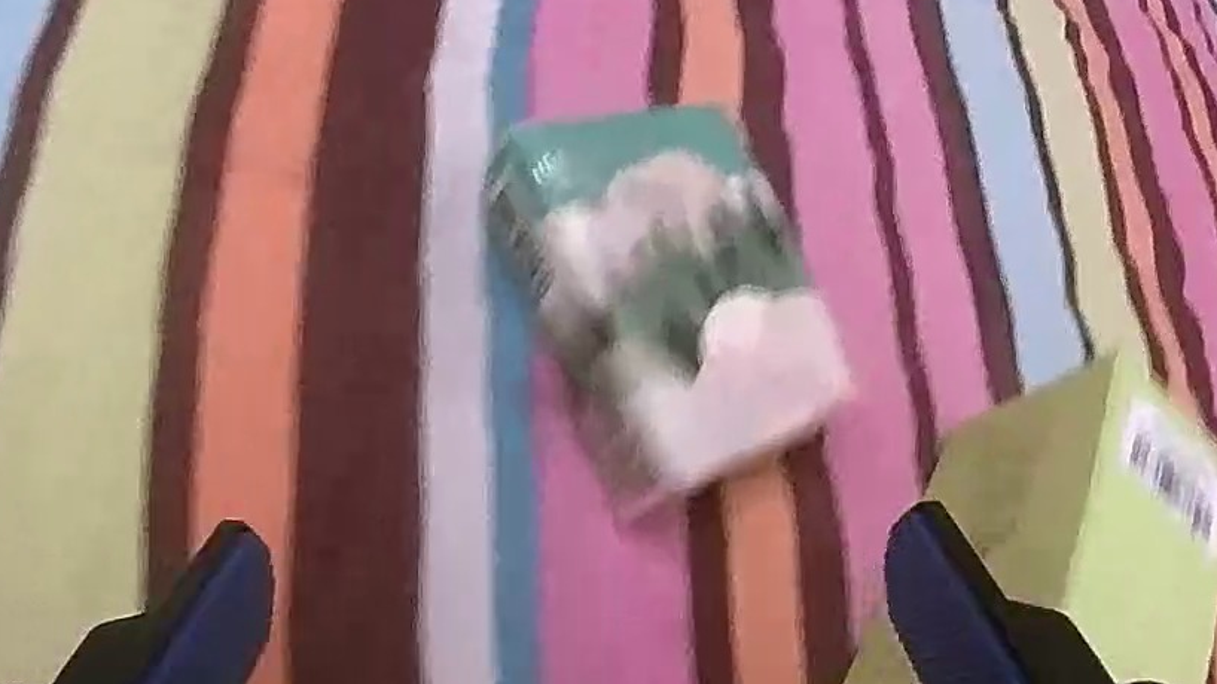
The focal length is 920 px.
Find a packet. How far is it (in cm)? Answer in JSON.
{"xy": [665, 302], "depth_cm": 15.9}
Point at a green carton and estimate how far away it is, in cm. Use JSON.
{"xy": [1068, 568], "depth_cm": 13.5}
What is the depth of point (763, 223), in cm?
17.8
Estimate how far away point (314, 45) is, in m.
0.177
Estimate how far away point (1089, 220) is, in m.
0.260
